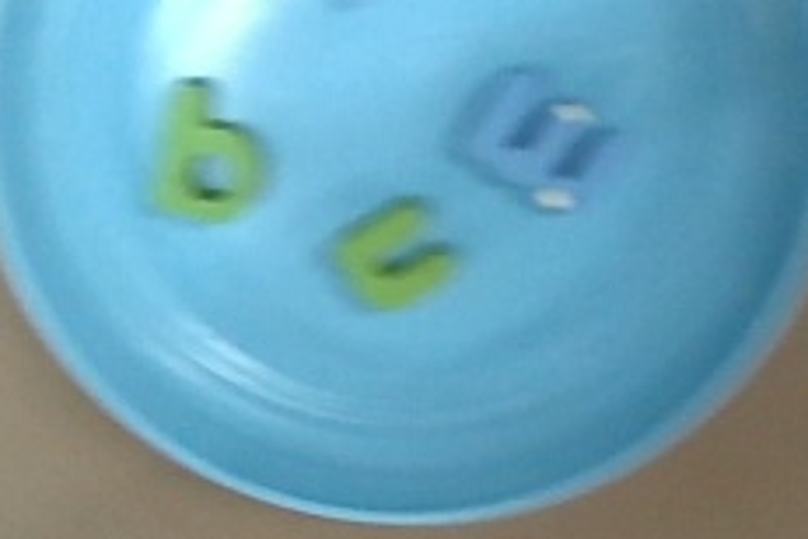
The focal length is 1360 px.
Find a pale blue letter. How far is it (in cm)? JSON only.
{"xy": [533, 134], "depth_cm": 33.7}
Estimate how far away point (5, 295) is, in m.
0.335
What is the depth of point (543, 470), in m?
0.345
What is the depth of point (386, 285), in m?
0.336
